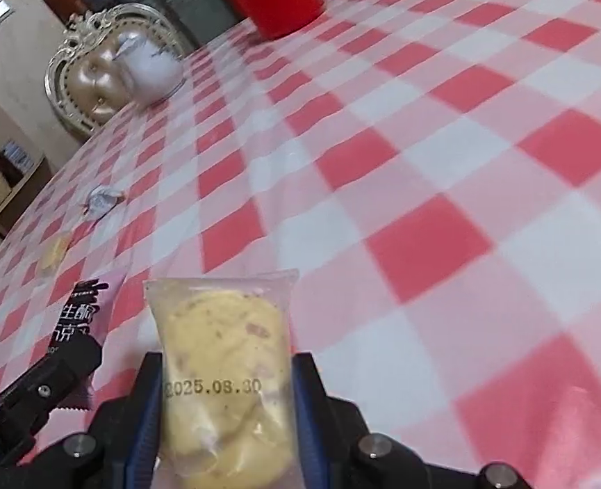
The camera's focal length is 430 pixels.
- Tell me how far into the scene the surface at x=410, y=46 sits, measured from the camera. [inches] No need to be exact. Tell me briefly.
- From where the picture was taken, the surface at x=410, y=46 is about 16 inches away.
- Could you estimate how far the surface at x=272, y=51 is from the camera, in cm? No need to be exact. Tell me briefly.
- Seen from the camera, the surface at x=272, y=51 lies at a depth of 68 centimetres.
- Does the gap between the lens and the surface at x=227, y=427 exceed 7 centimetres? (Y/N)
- Y
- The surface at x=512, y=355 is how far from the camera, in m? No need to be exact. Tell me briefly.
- From the lens, the surface at x=512, y=355 is about 0.16 metres away.
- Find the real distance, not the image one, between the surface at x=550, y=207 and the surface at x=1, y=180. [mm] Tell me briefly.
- The 3D distance between the surface at x=550, y=207 and the surface at x=1, y=180 comes to 1480 millimetres.
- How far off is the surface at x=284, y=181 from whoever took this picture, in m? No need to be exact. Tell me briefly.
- The range from the camera to the surface at x=284, y=181 is 0.35 metres.
